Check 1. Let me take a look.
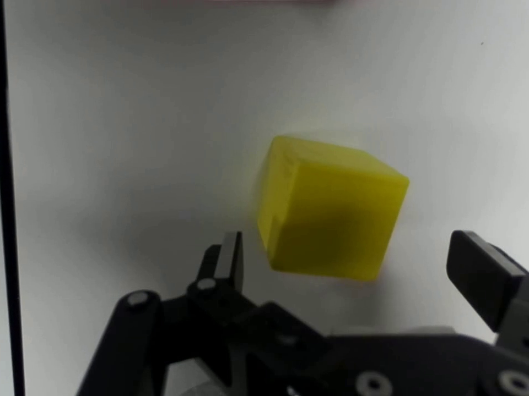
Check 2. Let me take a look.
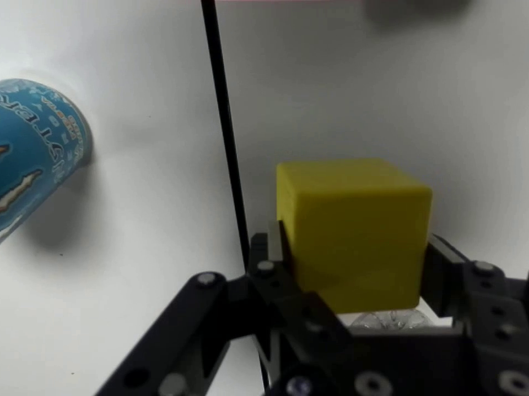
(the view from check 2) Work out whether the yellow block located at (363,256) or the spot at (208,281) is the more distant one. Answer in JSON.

{"answer": "yellow block located at (363,256)"}

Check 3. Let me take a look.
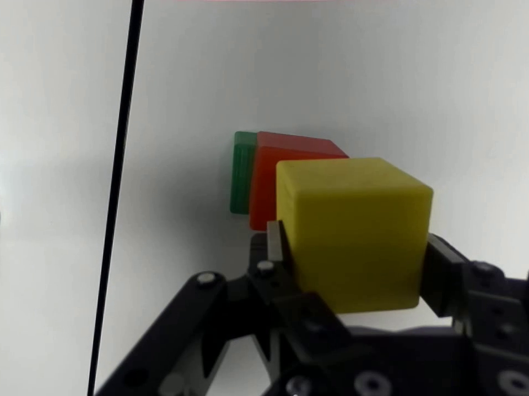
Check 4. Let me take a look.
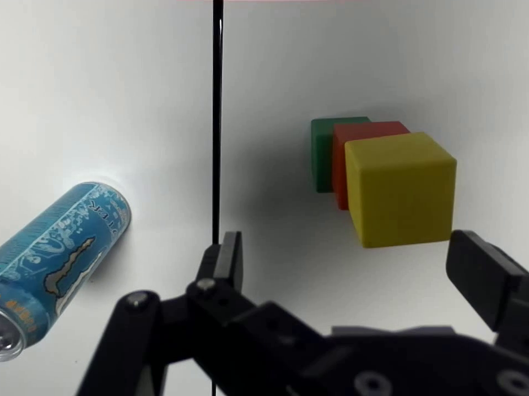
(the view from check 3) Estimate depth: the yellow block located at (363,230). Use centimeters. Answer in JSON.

{"answer_cm": 13.8}

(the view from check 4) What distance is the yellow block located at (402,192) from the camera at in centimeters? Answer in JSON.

{"answer_cm": 19.7}

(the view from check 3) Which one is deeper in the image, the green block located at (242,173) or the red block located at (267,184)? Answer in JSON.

{"answer": "green block"}

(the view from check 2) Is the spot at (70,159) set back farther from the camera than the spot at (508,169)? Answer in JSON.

{"answer": false}

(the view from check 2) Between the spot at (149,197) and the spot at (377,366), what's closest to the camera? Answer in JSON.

{"answer": "spot at (377,366)"}

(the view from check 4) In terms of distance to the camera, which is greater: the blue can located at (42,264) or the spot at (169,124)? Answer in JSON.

{"answer": "spot at (169,124)"}

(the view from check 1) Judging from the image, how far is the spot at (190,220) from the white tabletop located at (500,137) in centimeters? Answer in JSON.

{"answer_cm": 17.4}

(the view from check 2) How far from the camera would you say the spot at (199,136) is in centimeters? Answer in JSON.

{"answer_cm": 24.4}

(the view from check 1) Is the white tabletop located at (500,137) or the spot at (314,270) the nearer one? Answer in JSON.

{"answer": "spot at (314,270)"}

